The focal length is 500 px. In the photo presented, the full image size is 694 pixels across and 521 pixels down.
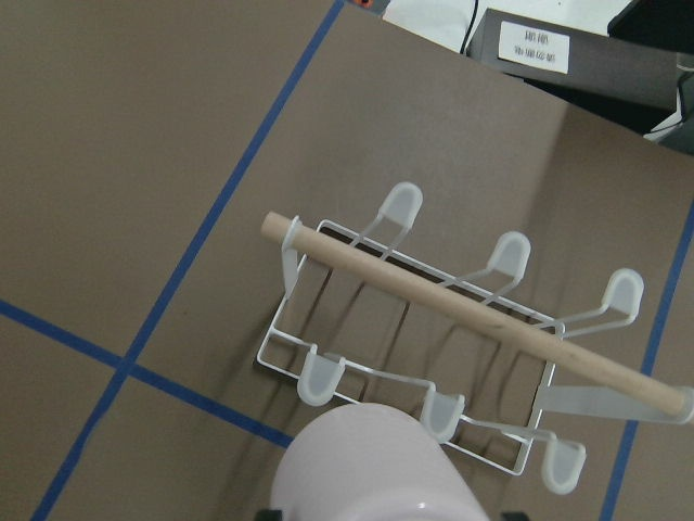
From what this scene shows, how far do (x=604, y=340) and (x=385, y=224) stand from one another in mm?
218

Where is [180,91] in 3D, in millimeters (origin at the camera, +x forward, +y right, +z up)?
(460, -154, 154)

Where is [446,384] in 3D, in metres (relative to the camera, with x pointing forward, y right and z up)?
(0.416, 0.081, -0.105)

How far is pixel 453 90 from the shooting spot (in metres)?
0.488

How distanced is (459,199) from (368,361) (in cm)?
17.1

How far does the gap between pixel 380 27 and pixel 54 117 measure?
0.315m

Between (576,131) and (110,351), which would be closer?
(110,351)

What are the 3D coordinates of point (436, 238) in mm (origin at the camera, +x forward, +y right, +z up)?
(449, 79, 18)

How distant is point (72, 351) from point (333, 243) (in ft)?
0.870

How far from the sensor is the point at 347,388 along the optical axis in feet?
1.334

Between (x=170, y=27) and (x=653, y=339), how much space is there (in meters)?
0.529

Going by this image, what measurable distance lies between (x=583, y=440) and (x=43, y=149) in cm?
52.3

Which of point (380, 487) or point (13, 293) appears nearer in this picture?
point (380, 487)

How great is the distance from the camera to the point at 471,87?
1.610ft

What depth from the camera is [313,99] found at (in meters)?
0.471

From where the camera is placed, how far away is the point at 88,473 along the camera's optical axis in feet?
1.233

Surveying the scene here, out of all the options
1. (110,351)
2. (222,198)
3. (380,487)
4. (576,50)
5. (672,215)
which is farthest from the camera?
(576,50)

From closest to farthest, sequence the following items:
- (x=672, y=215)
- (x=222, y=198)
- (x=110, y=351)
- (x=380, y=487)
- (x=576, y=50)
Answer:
(x=380, y=487) → (x=110, y=351) → (x=222, y=198) → (x=672, y=215) → (x=576, y=50)

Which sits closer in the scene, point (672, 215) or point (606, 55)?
point (672, 215)

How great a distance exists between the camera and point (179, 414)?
39.2cm

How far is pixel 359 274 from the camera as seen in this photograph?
0.256 metres

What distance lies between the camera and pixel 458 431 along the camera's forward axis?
40.8 cm

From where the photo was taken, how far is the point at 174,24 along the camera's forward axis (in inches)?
18.79
